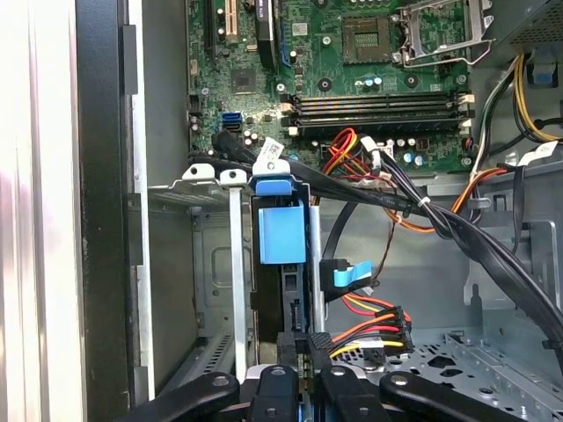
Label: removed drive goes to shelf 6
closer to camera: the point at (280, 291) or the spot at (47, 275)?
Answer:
The point at (280, 291).
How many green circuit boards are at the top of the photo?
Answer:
One
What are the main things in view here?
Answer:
Circuit board, cables, metal case, blue plastic parts, black gripper
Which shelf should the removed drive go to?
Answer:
Shelf 6
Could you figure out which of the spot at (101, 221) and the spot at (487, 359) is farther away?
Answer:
The spot at (487, 359) is further away.
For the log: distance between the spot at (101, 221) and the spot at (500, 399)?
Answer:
Just about 24.1 cm.
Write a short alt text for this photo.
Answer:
A black gripper reaches into an open computer case with a green circuit board and bundled cables.
